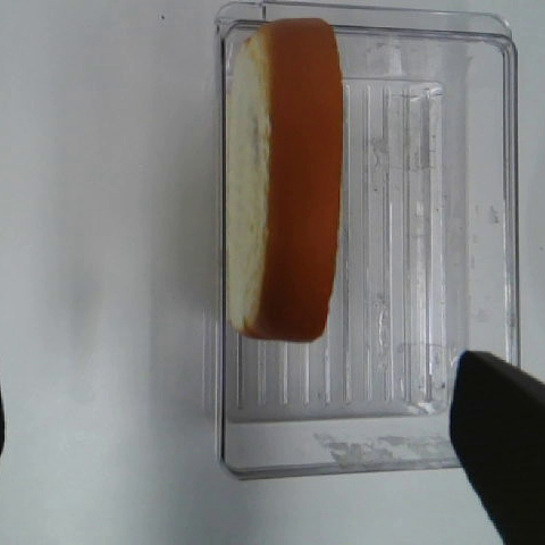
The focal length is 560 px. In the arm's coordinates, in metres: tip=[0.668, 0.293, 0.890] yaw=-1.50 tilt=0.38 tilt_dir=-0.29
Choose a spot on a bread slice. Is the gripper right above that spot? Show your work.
Bread slice: pixel (286, 91)
Spot straight below the gripper: (175, 307)
Offset right in the image ≈ 0.018 m
Offset up in the image ≈ 0.073 m
Image right, in the arm's axes = (cos(yaw), sin(yaw)) = (cos(-1.50), sin(-1.50)) = (0.071, -0.997)
Image up, in the arm's axes = (-sin(yaw), cos(yaw)) = (0.997, 0.071)
Move = offset right · image right + offset up · image up = 0.018 · (0.071, -0.997) + 0.073 · (0.997, 0.071) = (0.074, -0.013) m
New position = tip + move = (0.668, 0.293) + (0.074, -0.013) = (0.742, 0.280) m
Length of the move = √(0.074² + (-0.013)²) = 0.075 m
Lined up (within 0.02 m)? 0.075 ≥ 0.02, so no
